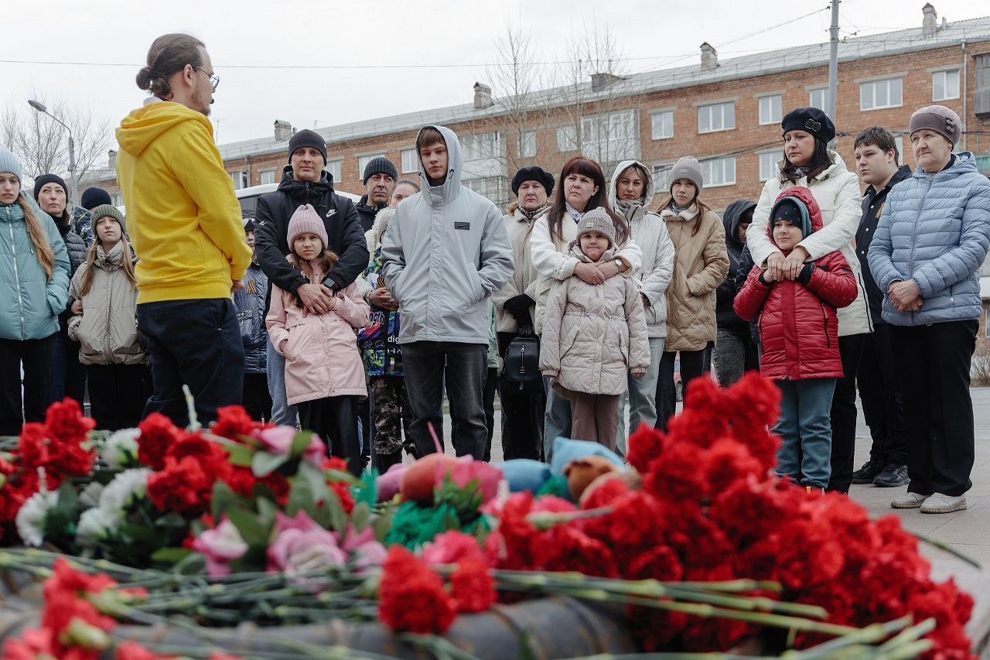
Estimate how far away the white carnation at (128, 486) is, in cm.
167.5
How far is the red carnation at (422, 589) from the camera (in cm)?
119.0
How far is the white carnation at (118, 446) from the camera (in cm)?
187.5
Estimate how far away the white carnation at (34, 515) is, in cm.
168.7
